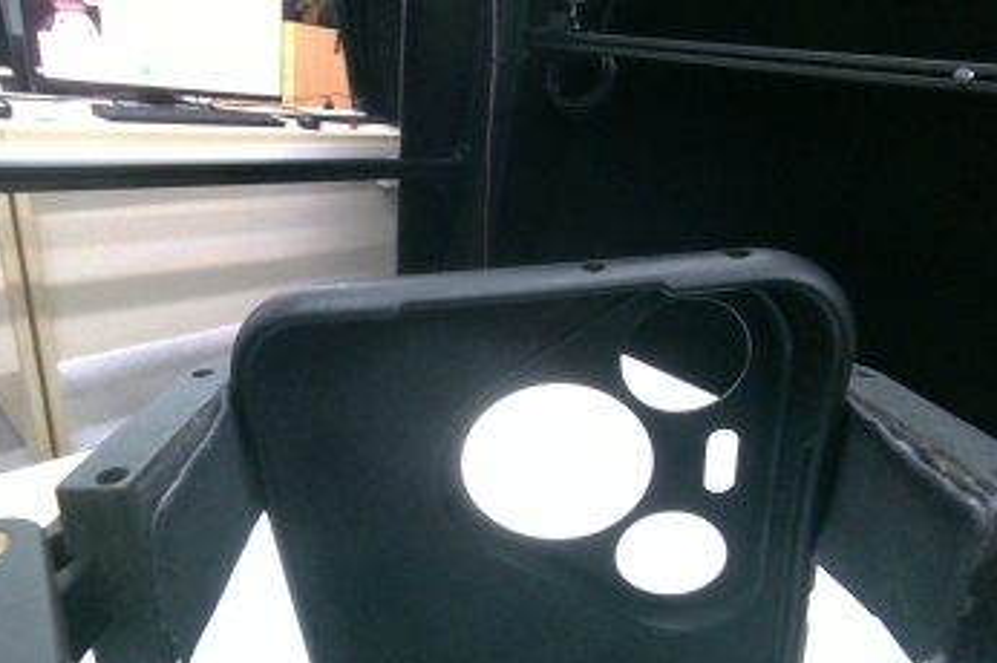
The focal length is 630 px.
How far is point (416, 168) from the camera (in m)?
1.425
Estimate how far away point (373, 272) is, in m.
2.006
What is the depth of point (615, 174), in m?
1.514
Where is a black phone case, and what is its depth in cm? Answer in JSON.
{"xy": [450, 603], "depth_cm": 9.2}
